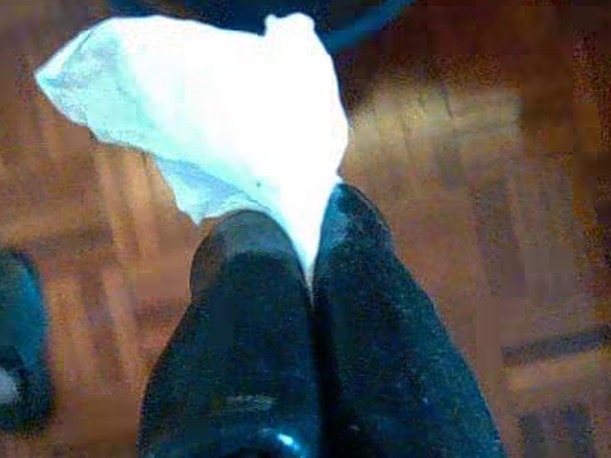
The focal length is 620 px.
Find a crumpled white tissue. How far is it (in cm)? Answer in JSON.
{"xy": [205, 116], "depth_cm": 8.1}
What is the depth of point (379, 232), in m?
0.079
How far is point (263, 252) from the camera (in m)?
0.069
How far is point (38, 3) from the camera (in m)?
0.619
